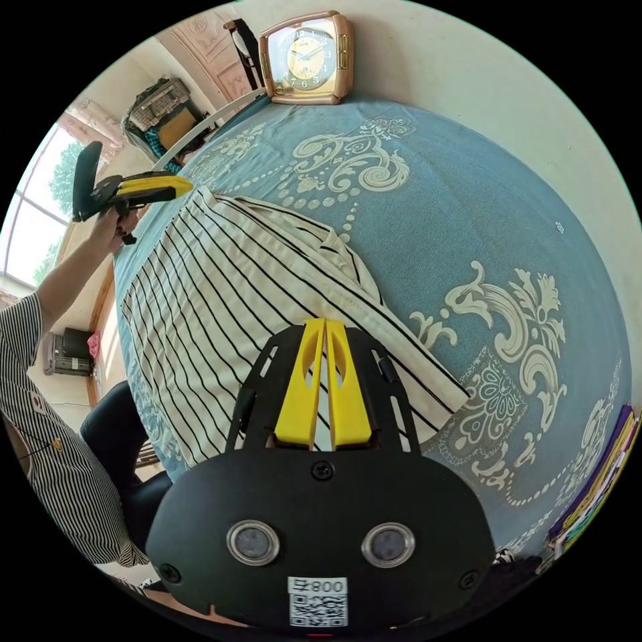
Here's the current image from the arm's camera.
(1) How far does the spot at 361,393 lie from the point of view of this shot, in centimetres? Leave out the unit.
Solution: 7.3
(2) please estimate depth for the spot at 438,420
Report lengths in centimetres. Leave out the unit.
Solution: 14.6
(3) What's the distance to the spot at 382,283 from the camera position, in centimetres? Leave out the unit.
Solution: 18.9
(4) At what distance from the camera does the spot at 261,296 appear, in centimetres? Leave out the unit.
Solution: 21.0
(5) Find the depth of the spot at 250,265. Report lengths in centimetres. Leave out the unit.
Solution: 22.3
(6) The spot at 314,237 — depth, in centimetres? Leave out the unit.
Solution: 20.5
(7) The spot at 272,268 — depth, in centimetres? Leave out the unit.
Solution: 21.2
